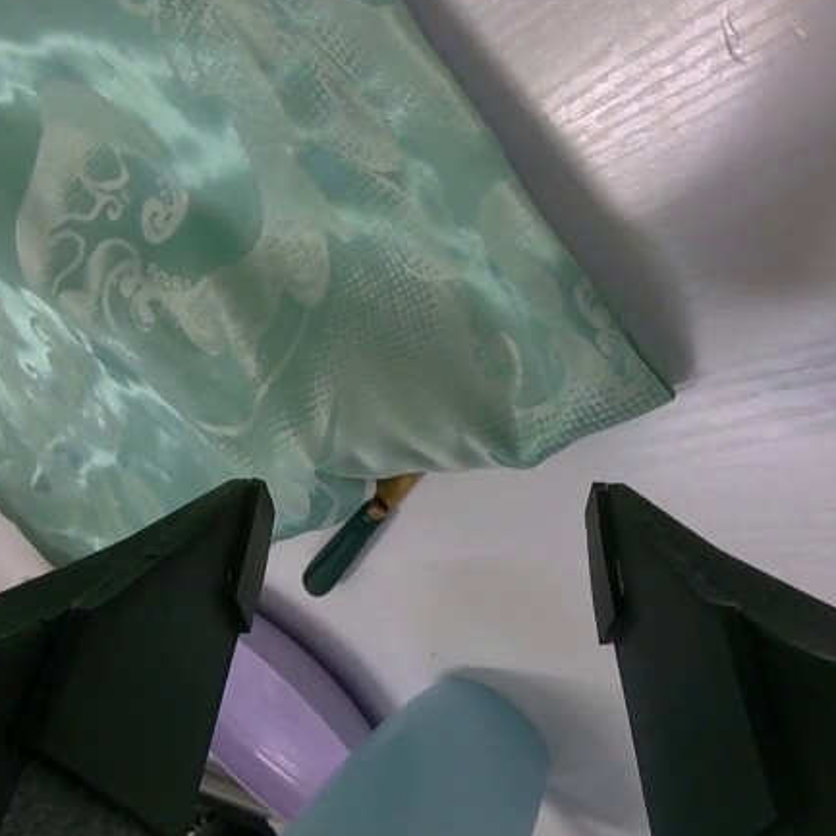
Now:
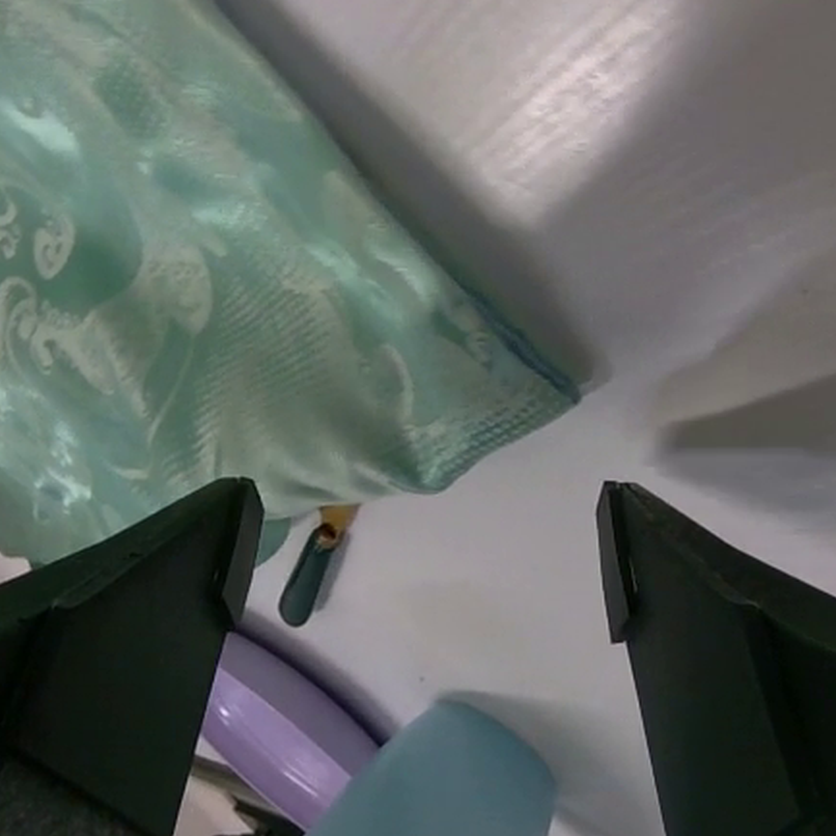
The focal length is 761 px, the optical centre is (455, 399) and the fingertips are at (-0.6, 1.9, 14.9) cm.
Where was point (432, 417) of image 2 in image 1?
[540, 400]
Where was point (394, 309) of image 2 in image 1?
[518, 304]
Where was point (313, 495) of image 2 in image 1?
[416, 460]
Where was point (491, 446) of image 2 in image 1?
[591, 429]
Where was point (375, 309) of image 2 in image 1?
[496, 302]
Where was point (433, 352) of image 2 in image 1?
[553, 343]
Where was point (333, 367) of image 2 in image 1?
[450, 348]
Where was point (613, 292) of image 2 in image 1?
[724, 306]
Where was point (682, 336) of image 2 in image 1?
[775, 343]
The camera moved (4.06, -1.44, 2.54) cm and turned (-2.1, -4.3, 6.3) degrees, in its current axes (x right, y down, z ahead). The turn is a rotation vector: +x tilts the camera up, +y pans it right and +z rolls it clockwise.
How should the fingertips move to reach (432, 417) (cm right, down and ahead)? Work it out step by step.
In image 1: (540, 400)
Lens distortion: small
Corrected for the turn = (540, 400) rotated by (2.1, 4.3, -6.3) degrees = (596, 359)
Parallax in x = 596 - 432 = 164 px
Pixels from centre = 596 - 455 = 141 px
Depth = (focal length * move right - pixels from centre * move ahead) / parallax = (761 * 4.06 - 141 * 2.54) / 164 = (3089.66 - 358.14) / 164 = 2731.52 / 164 = 16.7 cm
Right of the camera = (x - centre x) * depth / focal length = (432 - 455) * 16.7 / 761 = -0.5 cm
Down from the camera = (y - centre y) * depth / focal length = (417 - 399) * 16.7 / 761 = 0.4 cm
Offset = (right, down, depth) - fingertips = (-0.5, 0.4, 16.7) - (-0.6, 1.9, 14.9) = (0.1, -1.5, 1.8) cm
If I closed now, would that point be between the fingertips? no
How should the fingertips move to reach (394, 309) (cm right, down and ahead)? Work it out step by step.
In image 1: (518, 304)
Lens distortion: small
Corrected for the turn = (518, 304) rotated by (2.1, 4.3, -6.3) degrees = (564, 265)
Parallax in x = 564 - 394 = 170 px
Pixels from centre = 564 - 455 = 109 px
Depth = (focal length * move right - pixels from centre * move ahead) / parallax = (761 * 4.06 - 109 * 2.54) / 170 = (3089.66 - 276.86) / 170 = 2812.8 / 170 = 16.5 cm
Right of the camera = (x - centre x) * depth / focal length = (394 - 455) * 16.5 / 761 = -1.3 cm
Down from the camera = (y - centre y) * depth / focal length = (309 - 399) * 16.5 / 761 = -2.0 cm
Offset = (right, down, depth) - fingertips = (-1.3, -2.0, 16.5) - (-0.6, 1.9, 14.9) = (-0.7, -3.9, 1.6) cm
If I closed now, would that point be between the fingertips? no
